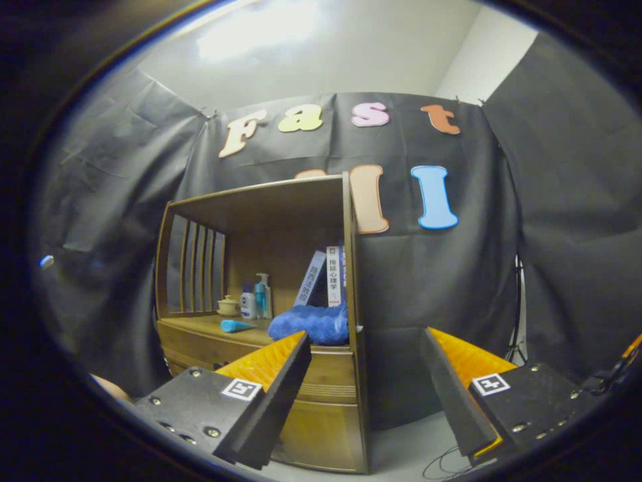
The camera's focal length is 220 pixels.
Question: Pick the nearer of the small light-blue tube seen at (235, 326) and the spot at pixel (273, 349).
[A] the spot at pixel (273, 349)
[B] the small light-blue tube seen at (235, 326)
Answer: A

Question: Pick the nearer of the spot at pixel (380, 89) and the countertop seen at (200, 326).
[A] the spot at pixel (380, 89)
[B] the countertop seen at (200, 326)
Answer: B

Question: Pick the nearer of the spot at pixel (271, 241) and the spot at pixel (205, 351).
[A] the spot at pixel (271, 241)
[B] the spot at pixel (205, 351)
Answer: B

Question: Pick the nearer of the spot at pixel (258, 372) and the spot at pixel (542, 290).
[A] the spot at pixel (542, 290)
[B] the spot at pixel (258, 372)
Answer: B

